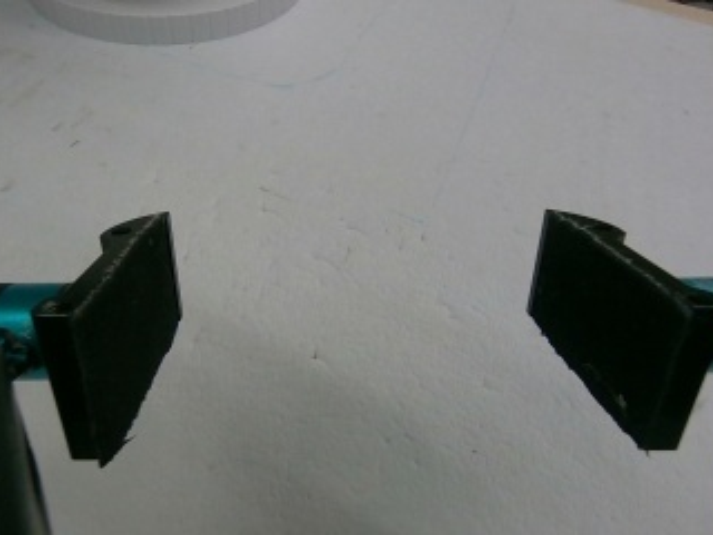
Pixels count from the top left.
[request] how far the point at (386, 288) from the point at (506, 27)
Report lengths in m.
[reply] 0.206 m.
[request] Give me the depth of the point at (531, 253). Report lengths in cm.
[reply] 18.5 cm.
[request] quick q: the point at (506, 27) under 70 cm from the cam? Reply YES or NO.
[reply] YES.
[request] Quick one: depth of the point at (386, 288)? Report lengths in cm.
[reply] 16.8 cm.
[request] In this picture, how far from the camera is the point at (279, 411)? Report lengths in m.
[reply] 0.138 m.
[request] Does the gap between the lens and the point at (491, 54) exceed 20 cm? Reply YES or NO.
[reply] YES.
